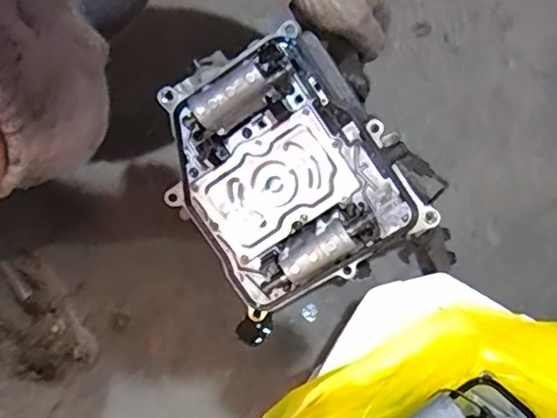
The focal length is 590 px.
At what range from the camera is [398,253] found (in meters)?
0.674

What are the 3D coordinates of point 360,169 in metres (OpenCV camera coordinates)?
(0.075, -0.037, 0.538)

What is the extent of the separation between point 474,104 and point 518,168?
0.094 metres

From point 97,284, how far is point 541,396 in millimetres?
460

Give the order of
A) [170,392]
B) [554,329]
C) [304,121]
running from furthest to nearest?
[170,392]
[304,121]
[554,329]

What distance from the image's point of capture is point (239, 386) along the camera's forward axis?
0.623m

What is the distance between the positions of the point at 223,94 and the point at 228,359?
0.968 feet

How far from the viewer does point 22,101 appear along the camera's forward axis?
0.773ft

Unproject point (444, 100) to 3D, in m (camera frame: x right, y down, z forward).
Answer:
(0.206, -0.134, 0.719)

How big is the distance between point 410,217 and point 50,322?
1.351 feet

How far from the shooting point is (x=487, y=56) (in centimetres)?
72.8

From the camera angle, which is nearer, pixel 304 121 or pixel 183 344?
pixel 304 121

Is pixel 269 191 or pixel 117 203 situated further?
pixel 117 203

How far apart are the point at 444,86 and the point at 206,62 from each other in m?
0.310

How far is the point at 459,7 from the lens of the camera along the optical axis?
2.430 ft

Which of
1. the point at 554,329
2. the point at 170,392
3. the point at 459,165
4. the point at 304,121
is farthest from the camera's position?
the point at 459,165

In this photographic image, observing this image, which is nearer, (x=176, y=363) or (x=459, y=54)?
(x=176, y=363)

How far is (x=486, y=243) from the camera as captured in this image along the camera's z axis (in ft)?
2.220

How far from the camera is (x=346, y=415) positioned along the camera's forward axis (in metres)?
0.426

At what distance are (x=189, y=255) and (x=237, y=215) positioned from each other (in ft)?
0.467

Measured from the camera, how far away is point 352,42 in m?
0.530

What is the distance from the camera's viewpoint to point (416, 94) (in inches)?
28.59

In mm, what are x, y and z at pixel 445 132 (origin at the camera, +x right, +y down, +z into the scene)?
(204, -93, 708)
